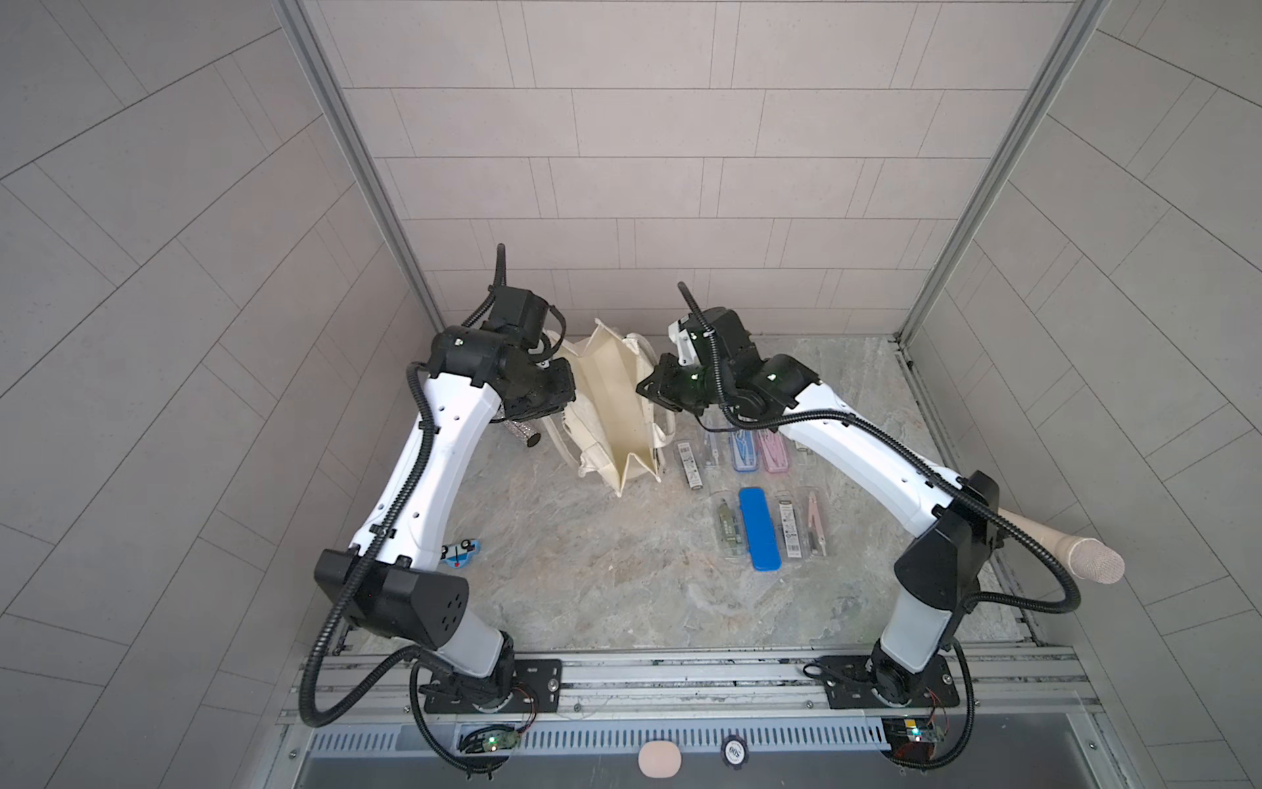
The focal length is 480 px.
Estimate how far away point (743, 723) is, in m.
0.708
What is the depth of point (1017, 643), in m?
0.790
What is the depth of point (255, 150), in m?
0.701
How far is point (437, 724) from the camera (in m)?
0.701
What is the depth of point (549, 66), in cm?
79.6
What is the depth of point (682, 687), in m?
0.743
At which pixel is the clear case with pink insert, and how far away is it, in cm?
(817, 536), 88.1 cm
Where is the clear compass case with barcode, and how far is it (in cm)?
(790, 513), 90.3 cm
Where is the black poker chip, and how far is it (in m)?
(734, 751), 0.683 m
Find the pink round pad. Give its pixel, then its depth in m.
(660, 760), 0.661 m
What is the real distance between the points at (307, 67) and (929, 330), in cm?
132.7
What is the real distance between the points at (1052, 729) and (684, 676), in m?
0.536
